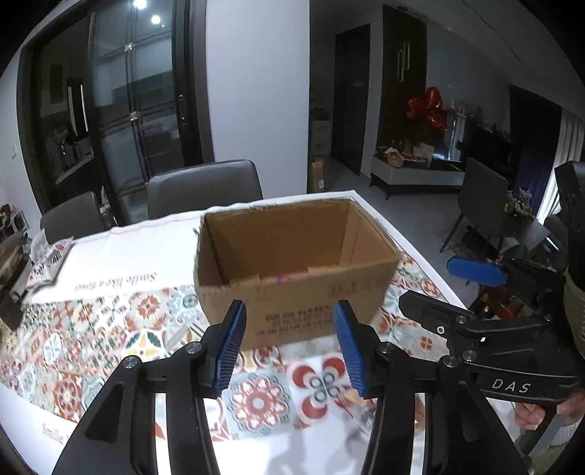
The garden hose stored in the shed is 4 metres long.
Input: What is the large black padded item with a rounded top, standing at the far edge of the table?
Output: A chair
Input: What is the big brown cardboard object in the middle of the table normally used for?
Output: Holding or shipping items
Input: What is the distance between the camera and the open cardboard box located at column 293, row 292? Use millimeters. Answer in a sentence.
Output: The open cardboard box located at column 293, row 292 appears at a camera distance of 227 millimeters.
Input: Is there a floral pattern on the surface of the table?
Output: Yes, the table's surface has a floral pattern.
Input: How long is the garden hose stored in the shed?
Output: The garden hose is 4 metres long.
